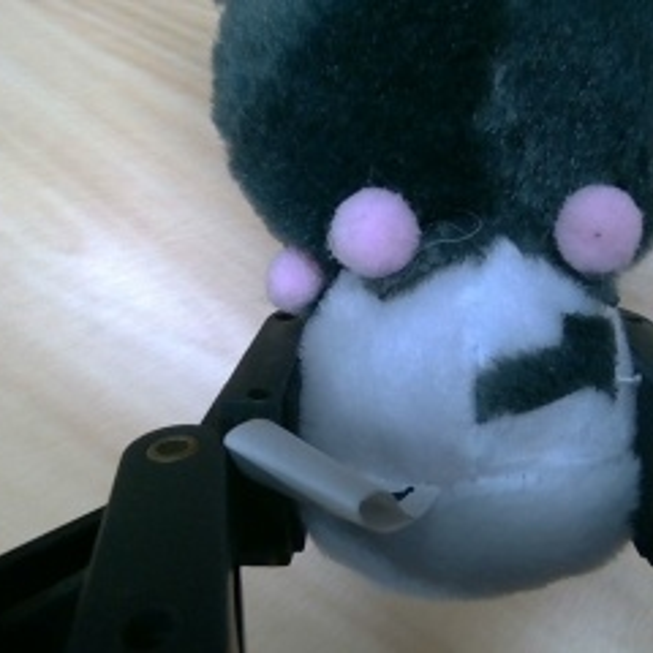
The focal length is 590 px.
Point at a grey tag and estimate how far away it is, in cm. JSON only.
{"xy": [325, 477], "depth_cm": 7.0}
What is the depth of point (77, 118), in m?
0.154
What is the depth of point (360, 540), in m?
0.078
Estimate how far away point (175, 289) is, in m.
0.153
